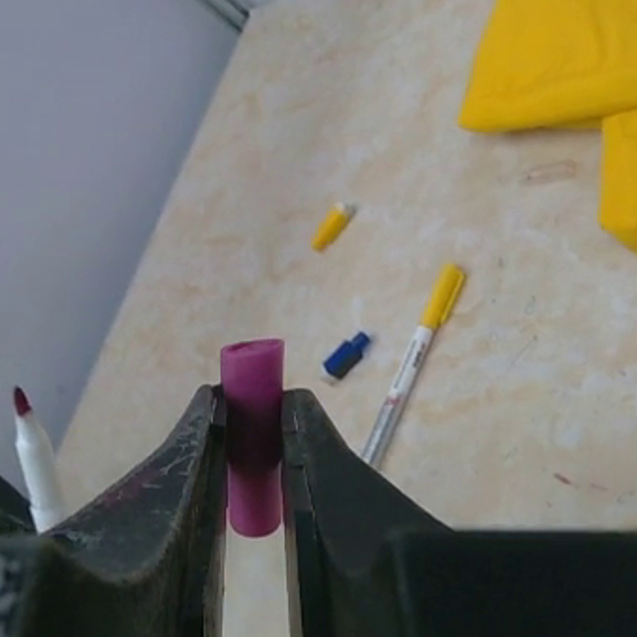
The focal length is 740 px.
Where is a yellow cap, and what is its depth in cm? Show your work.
Location: (334, 223)
Endpoints: (315, 251), (347, 204)
Size in the image = sqrt((347 - 315)^2 + (251 - 204)^2) = 57 px
Actual size ≈ 4.2 cm
Depth = focal length * actual size / size in the image = 740 * 4.2 / 57 = 54.5 cm
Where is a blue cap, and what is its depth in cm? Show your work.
Location: (345, 353)
Endpoints: (326, 375), (368, 334)
Size in the image = sqrt((368 - 326)^2 + (375 - 334)^2) = 59 px
Actual size ≈ 3.7 cm
Depth = focal length * actual size / size in the image = 740 * 3.7 / 59 = 46.4 cm
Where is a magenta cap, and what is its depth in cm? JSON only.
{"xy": [253, 379], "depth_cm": 13.7}
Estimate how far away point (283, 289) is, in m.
0.573
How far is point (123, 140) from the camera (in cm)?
85.4
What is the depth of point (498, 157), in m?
0.460
